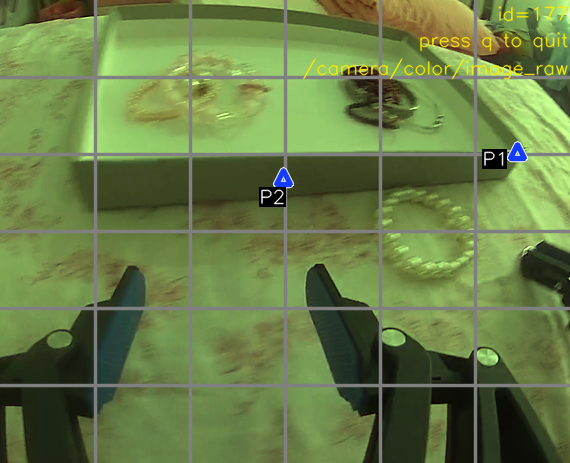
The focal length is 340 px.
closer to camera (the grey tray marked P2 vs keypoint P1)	the grey tray marked P2
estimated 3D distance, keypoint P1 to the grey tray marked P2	0.20 m
